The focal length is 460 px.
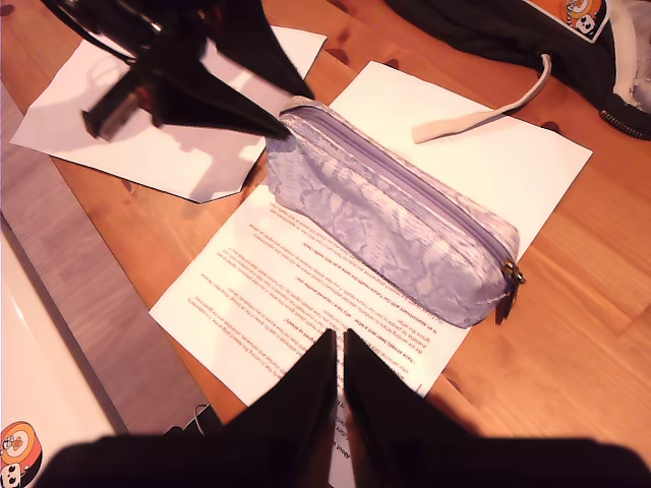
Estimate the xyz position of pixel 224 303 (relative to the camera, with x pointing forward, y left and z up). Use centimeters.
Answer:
(36.0, 8.5, -4.4)

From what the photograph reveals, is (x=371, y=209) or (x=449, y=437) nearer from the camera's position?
(x=449, y=437)

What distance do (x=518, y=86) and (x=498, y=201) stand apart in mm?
112

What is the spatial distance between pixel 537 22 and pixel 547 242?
0.672ft

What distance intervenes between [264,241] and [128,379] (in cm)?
14.7

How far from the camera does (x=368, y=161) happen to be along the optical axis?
0.27 m

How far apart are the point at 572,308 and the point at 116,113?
30.4 cm

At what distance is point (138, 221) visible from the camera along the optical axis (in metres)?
0.42

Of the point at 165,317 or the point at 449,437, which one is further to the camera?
the point at 165,317

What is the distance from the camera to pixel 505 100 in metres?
0.38

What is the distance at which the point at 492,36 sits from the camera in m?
0.40

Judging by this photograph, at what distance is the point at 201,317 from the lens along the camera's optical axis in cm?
35.9

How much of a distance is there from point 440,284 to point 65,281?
32.6 centimetres

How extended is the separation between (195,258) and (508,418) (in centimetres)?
26.1

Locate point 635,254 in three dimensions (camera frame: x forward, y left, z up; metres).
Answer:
(0.308, -0.202, -0.005)

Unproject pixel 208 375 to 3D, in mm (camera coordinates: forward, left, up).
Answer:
(338, 91, -94)

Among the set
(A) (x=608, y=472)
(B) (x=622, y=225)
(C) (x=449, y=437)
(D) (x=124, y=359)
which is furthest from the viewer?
(D) (x=124, y=359)

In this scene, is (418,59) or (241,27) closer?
(241,27)

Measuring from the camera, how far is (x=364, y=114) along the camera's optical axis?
0.41 meters

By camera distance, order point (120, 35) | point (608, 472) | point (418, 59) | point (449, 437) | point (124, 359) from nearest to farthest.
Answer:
1. point (608, 472)
2. point (449, 437)
3. point (120, 35)
4. point (124, 359)
5. point (418, 59)

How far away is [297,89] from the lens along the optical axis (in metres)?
0.31

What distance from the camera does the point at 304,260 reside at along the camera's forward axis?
361mm

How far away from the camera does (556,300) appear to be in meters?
0.31
